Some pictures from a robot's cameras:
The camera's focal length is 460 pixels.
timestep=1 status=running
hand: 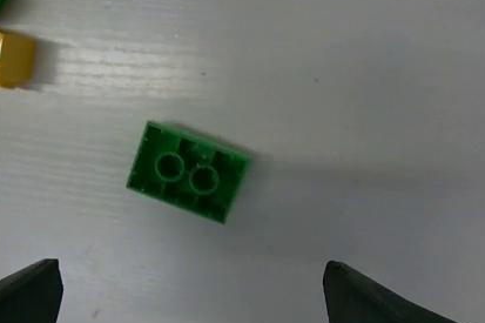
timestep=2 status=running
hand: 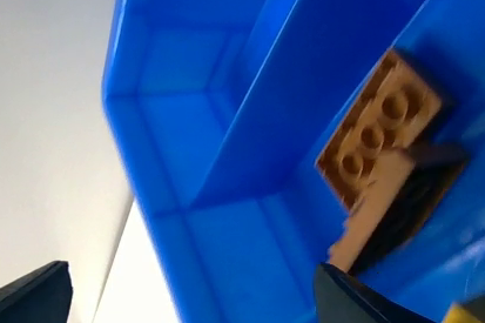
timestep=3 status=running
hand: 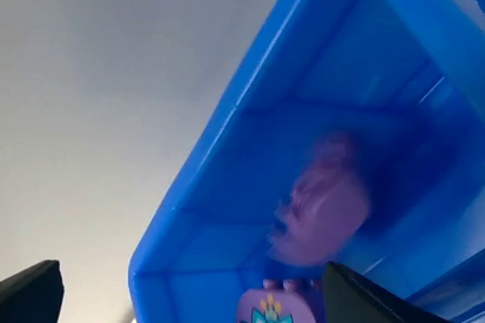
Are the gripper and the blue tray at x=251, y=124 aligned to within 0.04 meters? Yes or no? yes
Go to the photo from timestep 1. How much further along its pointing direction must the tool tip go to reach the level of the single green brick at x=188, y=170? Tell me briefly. Something like 0.066 meters.
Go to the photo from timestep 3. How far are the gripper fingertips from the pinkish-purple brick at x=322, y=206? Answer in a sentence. I'd put it at 0.071 meters.
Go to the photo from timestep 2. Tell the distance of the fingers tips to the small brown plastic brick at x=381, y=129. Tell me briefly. Around 0.096 meters, I'd say.
